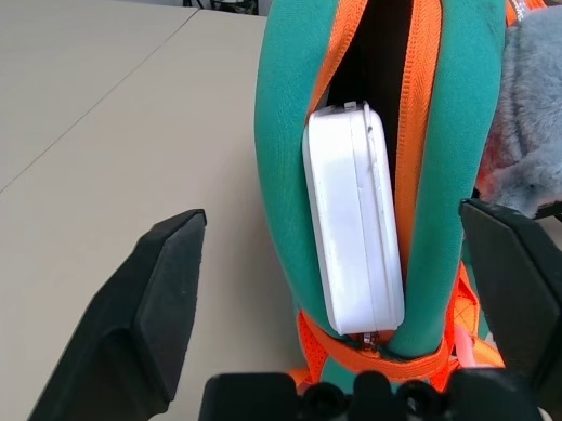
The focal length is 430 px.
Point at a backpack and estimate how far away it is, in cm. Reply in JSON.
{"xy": [423, 47], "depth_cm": 14.3}
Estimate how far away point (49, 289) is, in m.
0.318
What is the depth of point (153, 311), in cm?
8.4
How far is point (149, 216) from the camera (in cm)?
37.8
